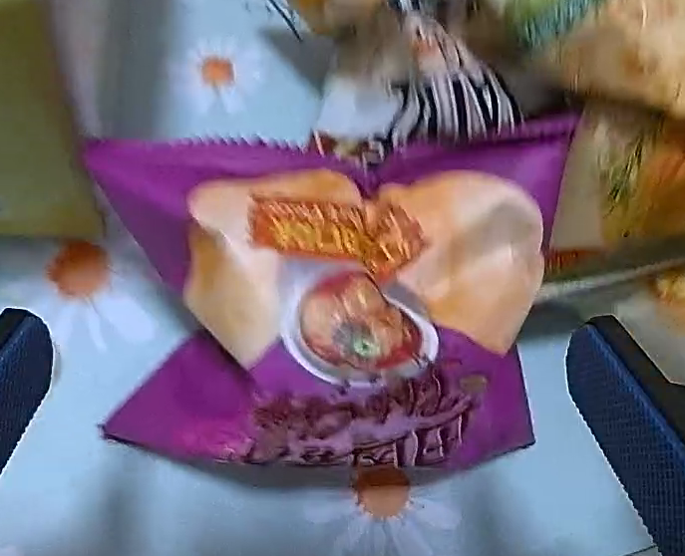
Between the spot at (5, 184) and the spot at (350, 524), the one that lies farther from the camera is the spot at (350, 524).
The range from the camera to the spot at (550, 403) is 0.198 metres.
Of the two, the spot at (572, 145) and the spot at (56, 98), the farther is the spot at (572, 145).
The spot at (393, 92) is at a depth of 0.174 metres.
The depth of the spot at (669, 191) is 0.149 metres.
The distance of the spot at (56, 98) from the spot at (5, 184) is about 0.045 metres.
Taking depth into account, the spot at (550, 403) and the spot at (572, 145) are 0.090 metres apart.
